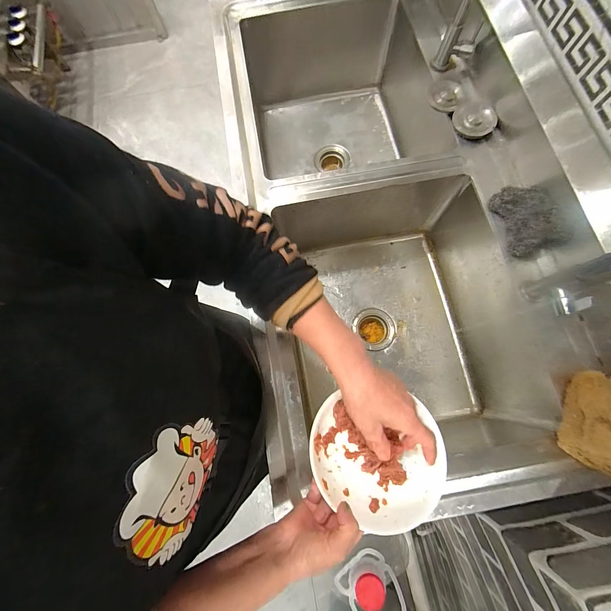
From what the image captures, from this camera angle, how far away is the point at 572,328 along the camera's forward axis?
47.3cm

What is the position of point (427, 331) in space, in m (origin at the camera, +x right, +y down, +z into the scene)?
(0.320, 0.069, 0.731)

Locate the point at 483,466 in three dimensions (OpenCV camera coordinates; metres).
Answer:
(0.278, 0.251, 0.435)

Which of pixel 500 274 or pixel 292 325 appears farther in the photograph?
pixel 500 274

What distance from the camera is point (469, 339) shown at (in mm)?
673

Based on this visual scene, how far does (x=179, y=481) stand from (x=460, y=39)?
2.894 feet

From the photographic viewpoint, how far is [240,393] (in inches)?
12.73

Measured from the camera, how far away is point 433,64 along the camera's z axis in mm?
621

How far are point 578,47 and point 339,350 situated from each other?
63.4 cm

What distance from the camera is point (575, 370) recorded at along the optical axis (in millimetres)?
462

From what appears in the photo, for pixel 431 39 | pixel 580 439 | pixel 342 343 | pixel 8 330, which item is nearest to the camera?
pixel 8 330

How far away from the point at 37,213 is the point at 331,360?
257 millimetres

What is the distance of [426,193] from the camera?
59.5 cm

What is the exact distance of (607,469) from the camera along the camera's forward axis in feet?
1.28

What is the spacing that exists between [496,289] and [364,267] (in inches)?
12.47

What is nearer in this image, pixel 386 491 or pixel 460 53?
pixel 386 491

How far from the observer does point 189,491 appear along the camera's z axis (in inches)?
7.63

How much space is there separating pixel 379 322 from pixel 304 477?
1.490 ft

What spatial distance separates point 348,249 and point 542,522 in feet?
2.16

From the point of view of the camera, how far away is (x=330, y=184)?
56.2 cm

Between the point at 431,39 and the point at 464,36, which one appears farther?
the point at 431,39

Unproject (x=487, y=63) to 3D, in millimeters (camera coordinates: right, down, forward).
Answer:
(398, -530, 609)

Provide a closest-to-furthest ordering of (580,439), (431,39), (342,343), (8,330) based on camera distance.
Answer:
1. (8,330)
2. (342,343)
3. (580,439)
4. (431,39)
